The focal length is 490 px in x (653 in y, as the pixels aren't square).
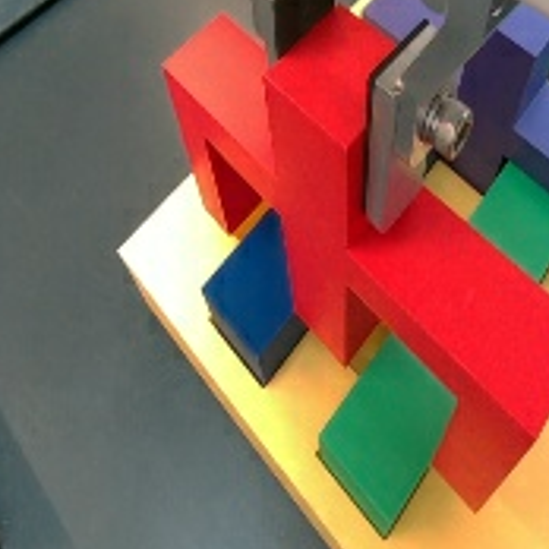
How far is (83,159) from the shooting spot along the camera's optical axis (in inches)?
14.22

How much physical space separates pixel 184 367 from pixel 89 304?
0.071 metres

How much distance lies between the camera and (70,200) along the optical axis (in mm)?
349

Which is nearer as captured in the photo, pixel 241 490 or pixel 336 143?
pixel 336 143

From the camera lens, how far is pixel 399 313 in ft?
0.482

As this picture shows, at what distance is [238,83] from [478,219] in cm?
11.8

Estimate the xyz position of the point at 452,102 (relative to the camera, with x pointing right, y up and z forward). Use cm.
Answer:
(4.3, 3.1, 11.5)

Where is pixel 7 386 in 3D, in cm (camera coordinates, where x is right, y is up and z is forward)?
(-15.7, -5.0, 30.5)

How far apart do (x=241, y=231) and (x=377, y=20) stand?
11.0 cm

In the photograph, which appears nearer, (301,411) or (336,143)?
(336,143)

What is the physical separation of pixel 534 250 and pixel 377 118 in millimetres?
131

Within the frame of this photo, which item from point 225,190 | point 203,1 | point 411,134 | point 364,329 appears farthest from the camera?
point 203,1

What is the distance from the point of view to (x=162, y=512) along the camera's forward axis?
0.885ft

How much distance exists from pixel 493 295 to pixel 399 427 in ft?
0.220

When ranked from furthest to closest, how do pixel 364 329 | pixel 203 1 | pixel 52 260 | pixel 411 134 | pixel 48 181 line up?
pixel 203 1 → pixel 48 181 → pixel 52 260 → pixel 364 329 → pixel 411 134

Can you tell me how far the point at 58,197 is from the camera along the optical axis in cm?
35.2

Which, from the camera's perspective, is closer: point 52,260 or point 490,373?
point 490,373

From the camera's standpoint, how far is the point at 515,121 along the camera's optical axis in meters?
0.218

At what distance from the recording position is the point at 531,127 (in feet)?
0.711

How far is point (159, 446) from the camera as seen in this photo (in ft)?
0.927

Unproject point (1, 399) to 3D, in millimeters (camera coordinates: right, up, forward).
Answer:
(-159, -55, 303)

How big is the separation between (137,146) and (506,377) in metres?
0.295

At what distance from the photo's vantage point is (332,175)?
133 millimetres
